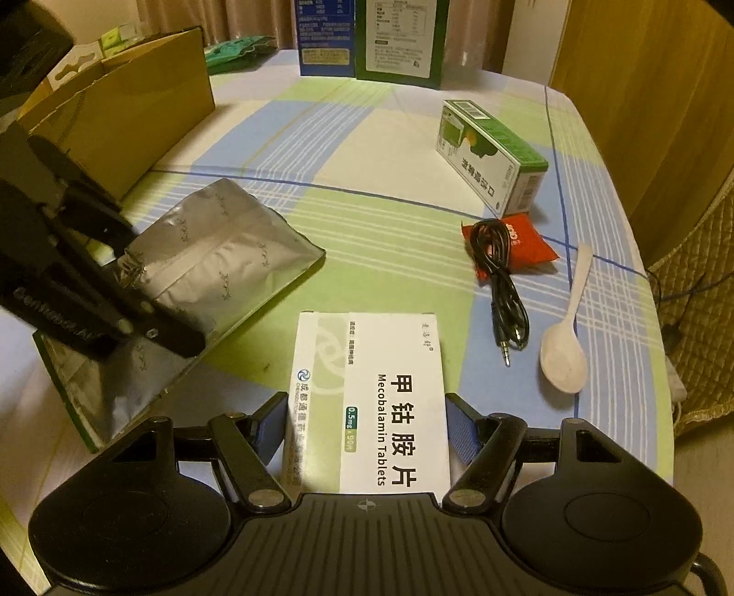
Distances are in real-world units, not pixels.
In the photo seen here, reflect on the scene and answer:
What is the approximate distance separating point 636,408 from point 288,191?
0.31 meters

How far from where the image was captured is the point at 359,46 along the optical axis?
37.7 centimetres

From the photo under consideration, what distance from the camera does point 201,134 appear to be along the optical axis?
0.35m

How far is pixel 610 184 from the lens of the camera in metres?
0.30

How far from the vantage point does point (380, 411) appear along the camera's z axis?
12.9 cm

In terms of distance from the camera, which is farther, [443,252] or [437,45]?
[437,45]

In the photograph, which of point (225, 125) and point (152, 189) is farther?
point (225, 125)

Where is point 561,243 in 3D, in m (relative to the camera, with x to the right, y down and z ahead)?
(0.161, -0.061, 0.246)

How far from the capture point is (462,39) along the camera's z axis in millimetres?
972

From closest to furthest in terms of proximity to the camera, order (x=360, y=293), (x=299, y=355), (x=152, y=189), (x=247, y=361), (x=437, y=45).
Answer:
(x=299, y=355)
(x=247, y=361)
(x=360, y=293)
(x=152, y=189)
(x=437, y=45)

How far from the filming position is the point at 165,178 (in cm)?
29.8

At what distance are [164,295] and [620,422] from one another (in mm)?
275

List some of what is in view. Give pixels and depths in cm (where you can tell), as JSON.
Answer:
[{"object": "flat white tablet box", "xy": [367, 394], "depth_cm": 13.2}, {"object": "black cable", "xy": [503, 279]}]

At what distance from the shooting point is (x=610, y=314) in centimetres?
20.9

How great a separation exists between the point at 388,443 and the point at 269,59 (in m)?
0.70

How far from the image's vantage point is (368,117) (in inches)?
13.77

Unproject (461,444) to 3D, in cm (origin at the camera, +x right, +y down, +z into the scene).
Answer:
(3.3, 4.4, 11.1)

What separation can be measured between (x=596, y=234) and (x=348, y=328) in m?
0.26
